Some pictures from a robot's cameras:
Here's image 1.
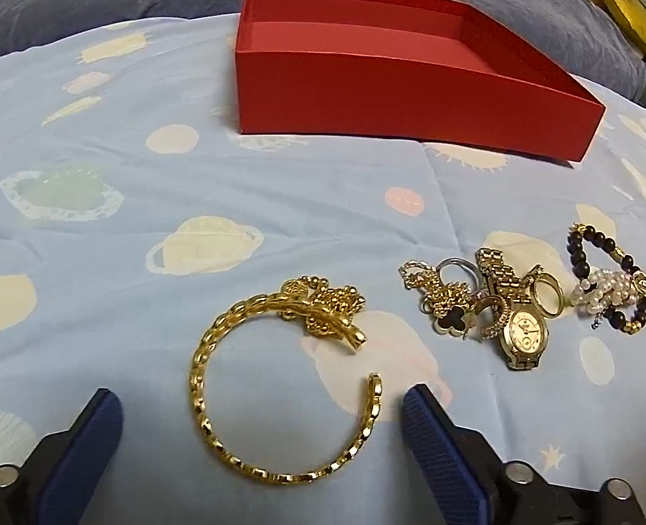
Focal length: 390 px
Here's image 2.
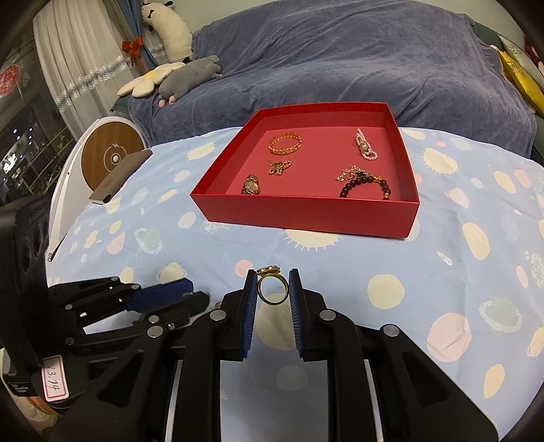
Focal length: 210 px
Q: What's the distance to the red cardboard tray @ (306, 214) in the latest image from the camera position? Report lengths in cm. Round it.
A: 20
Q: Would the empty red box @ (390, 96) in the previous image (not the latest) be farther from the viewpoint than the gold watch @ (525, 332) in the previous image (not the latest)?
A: Yes.
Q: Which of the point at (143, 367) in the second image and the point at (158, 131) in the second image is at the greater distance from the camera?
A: point at (158, 131) in the second image
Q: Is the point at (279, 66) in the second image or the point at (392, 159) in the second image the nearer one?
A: point at (392, 159) in the second image
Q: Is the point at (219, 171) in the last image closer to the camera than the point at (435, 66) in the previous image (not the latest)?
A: No.
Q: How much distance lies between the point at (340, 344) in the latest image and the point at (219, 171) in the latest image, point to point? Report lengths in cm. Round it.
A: 27
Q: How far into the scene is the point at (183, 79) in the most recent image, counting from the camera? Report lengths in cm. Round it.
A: 94
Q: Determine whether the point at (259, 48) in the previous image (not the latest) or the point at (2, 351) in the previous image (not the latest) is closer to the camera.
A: point at (2, 351) in the previous image (not the latest)
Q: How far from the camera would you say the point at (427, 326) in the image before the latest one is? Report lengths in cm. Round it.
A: 14
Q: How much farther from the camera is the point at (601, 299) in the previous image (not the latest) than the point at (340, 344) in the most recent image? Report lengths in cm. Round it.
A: 9
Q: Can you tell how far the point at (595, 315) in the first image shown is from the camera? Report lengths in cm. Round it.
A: 16
